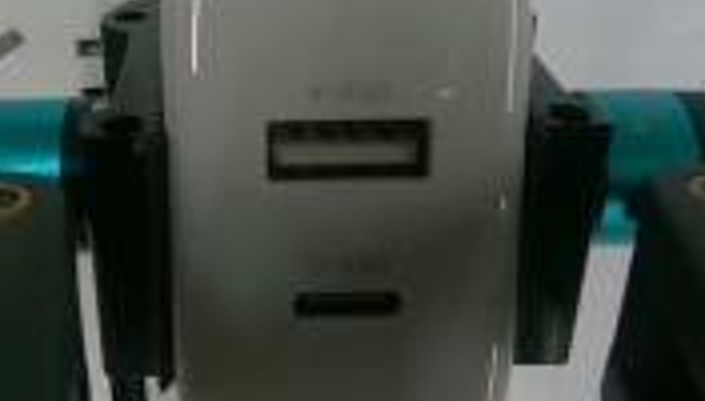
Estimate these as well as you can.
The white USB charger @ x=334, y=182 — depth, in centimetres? 8.9cm
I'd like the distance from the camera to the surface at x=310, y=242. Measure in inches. 3.5in
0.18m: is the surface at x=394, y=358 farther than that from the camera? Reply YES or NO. NO
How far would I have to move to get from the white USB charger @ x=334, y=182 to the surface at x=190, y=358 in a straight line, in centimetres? 2.5cm
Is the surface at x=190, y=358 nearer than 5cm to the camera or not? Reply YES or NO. NO
